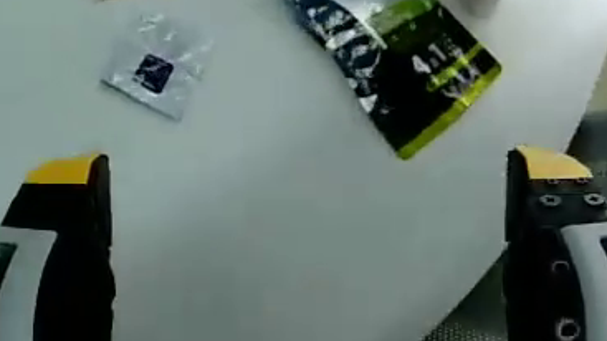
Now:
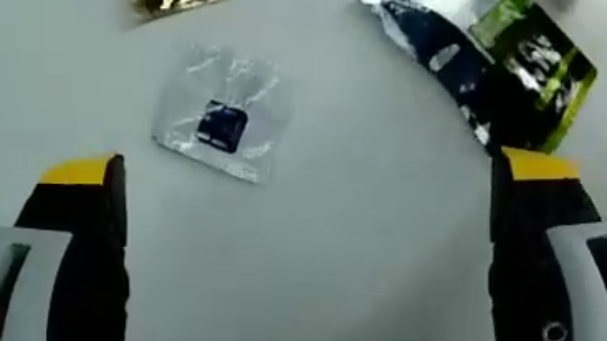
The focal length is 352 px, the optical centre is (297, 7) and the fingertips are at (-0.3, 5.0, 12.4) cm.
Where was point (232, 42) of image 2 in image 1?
[172, 15]
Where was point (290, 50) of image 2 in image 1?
[217, 26]
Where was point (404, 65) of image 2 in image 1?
[309, 46]
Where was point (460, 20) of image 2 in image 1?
[362, 13]
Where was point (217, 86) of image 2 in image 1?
[155, 44]
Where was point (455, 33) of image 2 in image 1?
[354, 22]
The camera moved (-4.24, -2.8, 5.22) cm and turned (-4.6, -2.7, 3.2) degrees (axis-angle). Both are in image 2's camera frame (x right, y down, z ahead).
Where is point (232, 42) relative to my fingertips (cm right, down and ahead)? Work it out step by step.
Same point in image 1: (172, 15)
Lens distortion: small
Without the rotation = (172, 15) rotated by (4.6, 2.7, -3.2) degrees = (190, -7)
Shift in y = -7 - 42 = -49 px
Pixels from centre = -7 - 7 = -14 px
Depth = (focal length * move down - pixels from centre * move ahead) / shift = (352 * (-2.8) - (-14) * 5.22) / (-49) = (-985.6 - (-73.08)) / (-49) = -912.52 / (-49) = 18.6 cm
Right of the camera = (x - centre x) * depth / focal length = (232 - 297) * 18.6 / 352 = -3.4 cm
Down from the camera = (y - centre y) * depth / focal length = (42 - 7) * 18.6 / 352 = 1.8 cm
Offset = (right, down, depth) - fingertips = (-3.4, 1.8, 18.6) - (-0.3, 5.0, 12.4) = (-3.1, -3.2, 6.2) cm
If I closed now, would that point be between the fingertips? no
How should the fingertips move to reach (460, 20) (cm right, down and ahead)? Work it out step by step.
Same point in image 1: (362, 13)
Lens distortion: too large to triangulate
Depth by eye ≈ 20.4 cm
Right of the camera ≈ 10.2 cm
Down from the camera ≈ 0.8 cm
Offset = (right, down, depth) - fingertips = (10.2, 0.8, 20.4) - (-0.3, 5.0, 12.4) = (10.5, -4.2, 8.0) cm
If I closed now, would that point be between the fingertips? no
